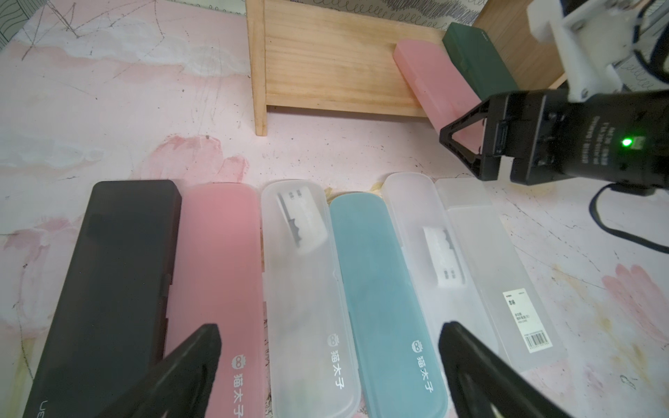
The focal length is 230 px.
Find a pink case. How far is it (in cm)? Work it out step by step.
Position in the image: (217, 283)
Opposite edges: (168, 302), (262, 299)
Span in pixels = √((262 - 168)² + (302 - 299)²) = 94 px
Real span ≈ 7.8 cm
Depth = focal length × real span / span in pixels = 230 × 7.8 / 94 = 19.1 cm
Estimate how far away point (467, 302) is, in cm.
26.8
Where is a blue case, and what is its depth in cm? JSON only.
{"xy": [398, 363], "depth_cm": 21.5}
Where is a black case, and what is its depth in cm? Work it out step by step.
Position in the image: (105, 340)
Opposite edges: (62, 288), (166, 320)
Span in pixels = √((166 - 62)² + (320 - 288)²) = 109 px
Real span ≈ 8.4 cm
Depth = focal length × real span / span in pixels = 230 × 8.4 / 109 = 17.7 cm
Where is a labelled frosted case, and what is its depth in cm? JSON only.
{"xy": [314, 379], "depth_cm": 19.5}
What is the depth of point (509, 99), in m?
0.18
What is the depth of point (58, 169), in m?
0.25
